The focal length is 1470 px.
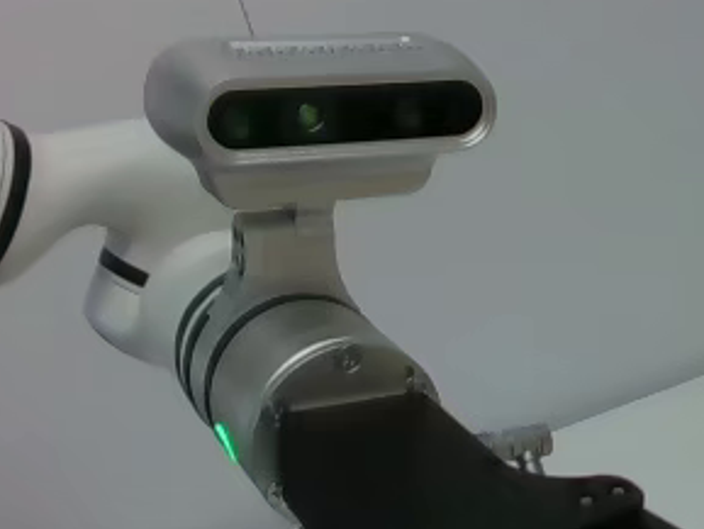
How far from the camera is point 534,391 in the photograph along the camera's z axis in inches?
34.35

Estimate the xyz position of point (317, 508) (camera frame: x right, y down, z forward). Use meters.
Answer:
(-0.008, 0.053, 0.320)

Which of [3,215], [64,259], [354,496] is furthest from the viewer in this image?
[64,259]

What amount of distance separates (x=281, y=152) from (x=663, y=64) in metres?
0.56

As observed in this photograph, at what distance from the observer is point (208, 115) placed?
1.124 feet

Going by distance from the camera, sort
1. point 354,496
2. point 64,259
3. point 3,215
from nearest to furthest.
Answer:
point 354,496 → point 3,215 → point 64,259

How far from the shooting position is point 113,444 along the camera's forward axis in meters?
0.84

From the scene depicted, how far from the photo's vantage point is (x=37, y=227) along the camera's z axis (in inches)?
19.97

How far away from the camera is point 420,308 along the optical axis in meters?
0.86

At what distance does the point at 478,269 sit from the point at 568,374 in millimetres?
86

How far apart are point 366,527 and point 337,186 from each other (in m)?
0.10

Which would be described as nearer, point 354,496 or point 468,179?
point 354,496

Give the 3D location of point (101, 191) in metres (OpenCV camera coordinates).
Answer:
(-0.082, -0.024, 0.510)

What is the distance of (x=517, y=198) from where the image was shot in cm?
85.7

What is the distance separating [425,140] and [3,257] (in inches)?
7.61

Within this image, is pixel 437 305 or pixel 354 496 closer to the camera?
pixel 354 496

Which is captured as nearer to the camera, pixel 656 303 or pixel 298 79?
pixel 298 79

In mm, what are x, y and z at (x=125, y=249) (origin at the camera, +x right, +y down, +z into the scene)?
(-76, -5, 519)

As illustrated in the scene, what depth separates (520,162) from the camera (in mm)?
855

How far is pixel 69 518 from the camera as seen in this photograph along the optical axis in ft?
2.75

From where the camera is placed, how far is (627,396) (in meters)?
0.88

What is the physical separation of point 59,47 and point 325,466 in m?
0.52

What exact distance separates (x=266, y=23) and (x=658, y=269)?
0.883ft
